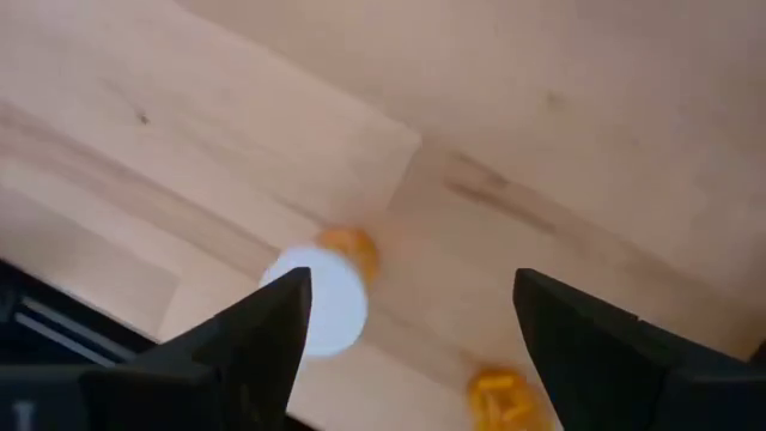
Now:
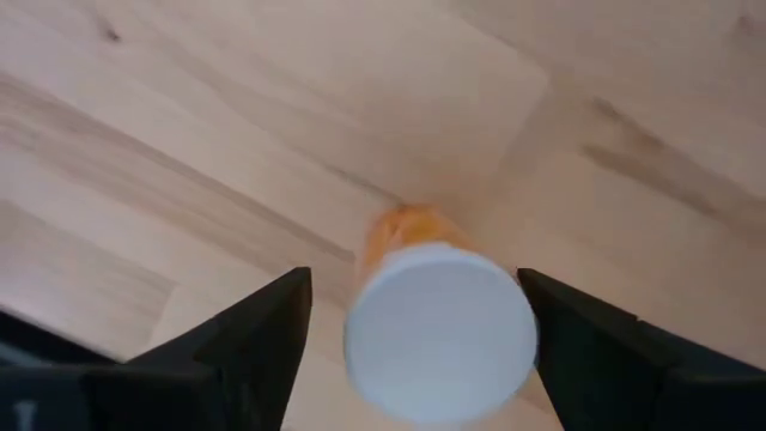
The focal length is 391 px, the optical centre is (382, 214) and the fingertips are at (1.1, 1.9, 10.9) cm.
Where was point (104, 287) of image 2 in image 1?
[134, 281]
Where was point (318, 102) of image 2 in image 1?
[272, 158]
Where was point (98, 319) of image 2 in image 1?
[130, 302]
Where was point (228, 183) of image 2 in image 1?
[215, 210]
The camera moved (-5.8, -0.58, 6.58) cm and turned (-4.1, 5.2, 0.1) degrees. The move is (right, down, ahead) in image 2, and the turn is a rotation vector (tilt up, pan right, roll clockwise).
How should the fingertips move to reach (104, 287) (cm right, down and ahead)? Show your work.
In image 1: (134, 281)
Lens distortion: small
With the camera's turn undone = (134, 281) rotated by (4.1, -5.2, -0.1) degrees = (84, 256)
Shift in y = 256 - 287 = -31 px
Pixels from centre = 256 - 214 = 42 px
Depth = (focal length × move down - pixels from centre × move ahead) / shift = (391 × (-0.58) - 42 × 6.58) / (-31) = (-226.78 - 276.36) / (-31) = -503.14 / (-31) = 16.2 cm
Right of the camera ≈ -11.7 cm
Down from the camera ≈ 3.1 cm
From the fingertips = (right, down, depth) - fingertips = (-11.7, 3.1, 16.2) - (1.1, 1.9, 10.9) = (-12.8, 1.2, 5.3) cm
Is that point where the fingertips would close? no
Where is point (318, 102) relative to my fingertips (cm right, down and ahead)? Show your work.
In image 1: (272, 158)
Lens distortion: small
With the camera's turn undone = (272, 158) rotated by (4.1, -5.2, -0.1) degrees = (231, 127)
Shift in x = 231 - 318 = -87 px
Pixels from centre = 231 - 382 = -151 px
Depth = (focal length × move right - pixels from centre × move ahead) / shift = (391 × (-5.8) - (-151) × 6.58) / (-87) = (-2267.8 - (-993.58)) / (-87) = -1274.22 / (-87) = 14.6 cm
Right of the camera = (x - centre x) × depth / focal length = (318 - 382) × 14.6 / 391 = -2.4 cm
Down from the camera = (y - centre y) × depth / focal length = (102 - 214) × 14.6 / 391 = -4.2 cm
From the fingertips = (right, down, depth) - fingertips = (-2.4, -4.2, 14.6) - (1.1, 1.9, 10.9) = (-3.5, -6.1, 3.7) cm
Is that point where the fingertips would close? no
